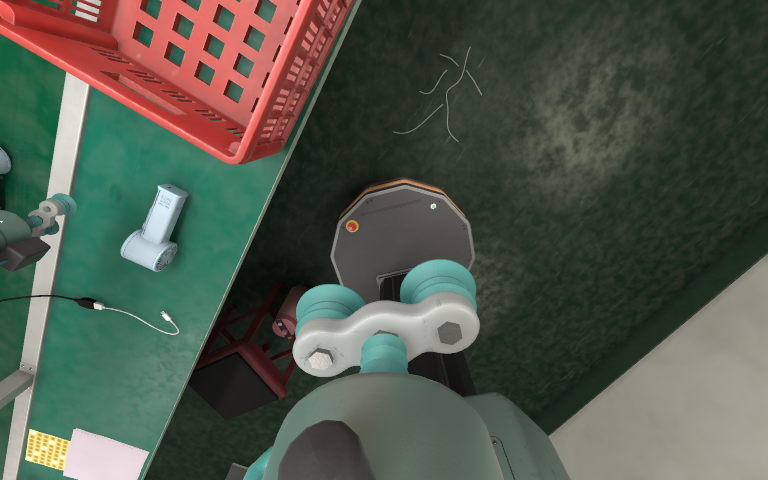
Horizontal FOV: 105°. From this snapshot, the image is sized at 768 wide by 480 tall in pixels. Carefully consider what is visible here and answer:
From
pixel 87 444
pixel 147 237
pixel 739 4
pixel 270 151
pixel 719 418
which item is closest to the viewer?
pixel 270 151

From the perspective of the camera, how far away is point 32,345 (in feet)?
2.229

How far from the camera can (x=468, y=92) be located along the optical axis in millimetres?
1156

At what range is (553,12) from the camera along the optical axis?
1.057 meters

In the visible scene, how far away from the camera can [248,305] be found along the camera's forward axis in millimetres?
1538

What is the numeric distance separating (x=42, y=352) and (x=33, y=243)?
55.0 cm

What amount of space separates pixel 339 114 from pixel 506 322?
1318 millimetres

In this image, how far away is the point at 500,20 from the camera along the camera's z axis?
42.01 inches

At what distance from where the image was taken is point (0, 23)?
0.310 meters

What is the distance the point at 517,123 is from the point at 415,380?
135.3cm

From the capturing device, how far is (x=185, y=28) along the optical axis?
1.483 ft

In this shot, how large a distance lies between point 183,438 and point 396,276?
1958 millimetres

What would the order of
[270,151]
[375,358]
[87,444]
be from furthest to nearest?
[87,444] → [270,151] → [375,358]

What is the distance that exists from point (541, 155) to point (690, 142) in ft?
1.999

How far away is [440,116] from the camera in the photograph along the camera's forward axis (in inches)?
46.83

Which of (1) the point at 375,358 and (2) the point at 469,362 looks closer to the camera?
(1) the point at 375,358

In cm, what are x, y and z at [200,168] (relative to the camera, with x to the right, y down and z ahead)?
(-33.1, -12.9, 53.2)

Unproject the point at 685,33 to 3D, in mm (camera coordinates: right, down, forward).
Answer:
(1105, -757, 1080)

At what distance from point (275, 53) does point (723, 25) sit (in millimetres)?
1606

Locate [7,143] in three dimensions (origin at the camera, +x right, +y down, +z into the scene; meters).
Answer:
(-0.658, -0.169, 0.515)

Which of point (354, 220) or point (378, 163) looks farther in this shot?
point (378, 163)

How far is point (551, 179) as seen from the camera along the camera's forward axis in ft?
4.213

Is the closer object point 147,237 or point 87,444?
point 147,237
